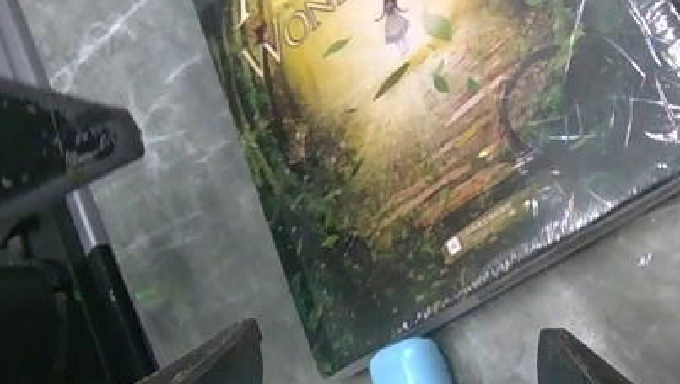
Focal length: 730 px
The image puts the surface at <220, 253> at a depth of 0.303m.
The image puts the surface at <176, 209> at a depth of 0.326m.
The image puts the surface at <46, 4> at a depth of 0.422m.
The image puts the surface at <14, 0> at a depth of 0.453m.
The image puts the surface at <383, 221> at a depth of 0.224m.
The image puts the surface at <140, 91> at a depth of 0.352m.
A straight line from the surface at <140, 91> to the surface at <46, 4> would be 0.112m long.
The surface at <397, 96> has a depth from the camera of 0.224m.
